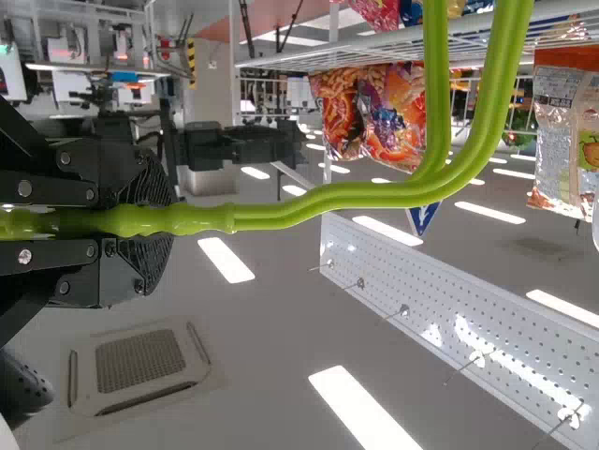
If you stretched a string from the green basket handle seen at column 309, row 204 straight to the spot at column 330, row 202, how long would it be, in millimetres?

8 millimetres

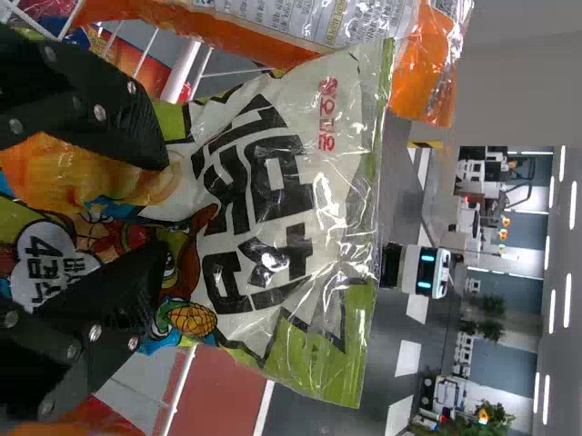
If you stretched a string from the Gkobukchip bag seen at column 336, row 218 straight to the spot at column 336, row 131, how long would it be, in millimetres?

32 millimetres

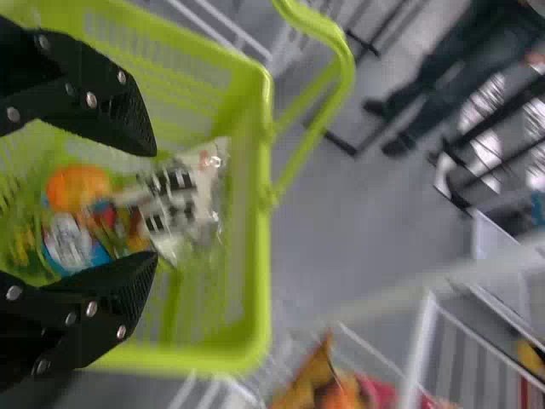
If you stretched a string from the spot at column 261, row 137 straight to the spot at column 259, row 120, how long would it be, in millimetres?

27 millimetres

